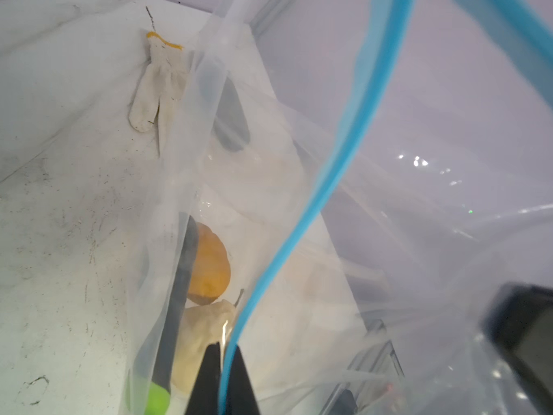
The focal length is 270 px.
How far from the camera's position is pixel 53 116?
0.269 m

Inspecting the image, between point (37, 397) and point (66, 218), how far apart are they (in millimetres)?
155

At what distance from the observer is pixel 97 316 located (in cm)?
25.7

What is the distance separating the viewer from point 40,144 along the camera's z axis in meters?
0.253

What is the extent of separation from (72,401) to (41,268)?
0.120 meters

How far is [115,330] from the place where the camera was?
10.51 inches

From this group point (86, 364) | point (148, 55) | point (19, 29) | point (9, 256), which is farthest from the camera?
point (148, 55)

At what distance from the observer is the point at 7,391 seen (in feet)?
0.631

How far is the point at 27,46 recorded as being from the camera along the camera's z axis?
264mm

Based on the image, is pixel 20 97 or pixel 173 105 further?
pixel 173 105

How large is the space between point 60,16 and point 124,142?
16.8cm

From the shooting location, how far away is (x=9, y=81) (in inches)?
9.58

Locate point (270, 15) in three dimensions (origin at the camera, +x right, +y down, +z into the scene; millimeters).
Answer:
(-14, -331, 510)

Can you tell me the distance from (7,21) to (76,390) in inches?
14.81

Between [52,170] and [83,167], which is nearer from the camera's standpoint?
[52,170]

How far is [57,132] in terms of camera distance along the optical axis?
0.879ft

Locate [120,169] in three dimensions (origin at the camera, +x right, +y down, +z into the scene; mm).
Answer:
(-195, -44, 314)
